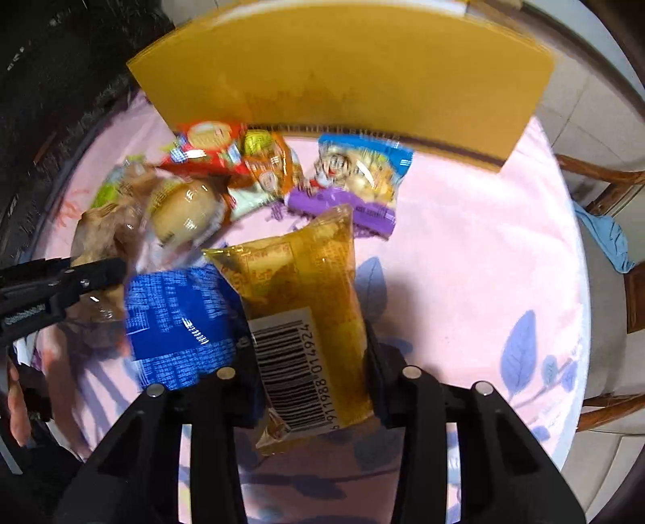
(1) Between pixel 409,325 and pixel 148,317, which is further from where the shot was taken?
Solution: Pixel 409,325
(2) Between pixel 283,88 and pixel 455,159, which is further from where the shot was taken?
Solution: Pixel 455,159
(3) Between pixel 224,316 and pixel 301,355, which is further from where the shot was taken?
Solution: Pixel 224,316
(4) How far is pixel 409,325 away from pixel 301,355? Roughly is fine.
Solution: 3 in
